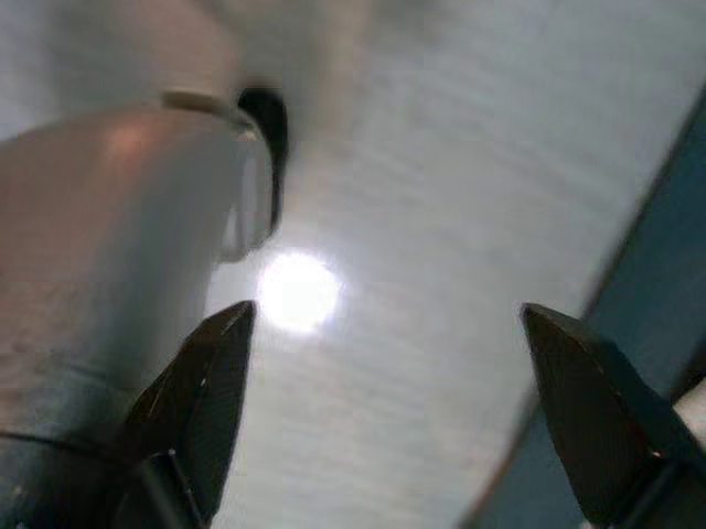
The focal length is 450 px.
Q1. Does the surface at <690, 486> lie farther from the camera than the pale floor located at <441, 220>? Reply YES or NO.
A1. NO

Q2. Compute the depth of the surface at <343, 182> in camera coordinates. Answer in m. A rough figure will do. Answer in a sentence.
A2. The z-distance from the camera to the surface at <343, 182> is 0.57 m.

Q3. Estimate the camera's range to the surface at <392, 195>. Answer in m. A rough figure will do. Answer in a sentence.
A3. Relative to the camera, the surface at <392, 195> sits at a depth of 0.58 m.

Q4. Please give distance of the pale floor located at <441, 220> from the surface at <194, 395>. Answer in m. A rough figure will do. Answer in a sentence.
A4. A string stretched from the pale floor located at <441, 220> to the surface at <194, 395> would measure 0.54 m.

Q5. Work out how far the surface at <431, 241> is from the camera's viewpoint. Answer in m. A rough figure will do. Answer in a sentence.
A5. In camera coordinates, the surface at <431, 241> has a depth of 0.60 m.

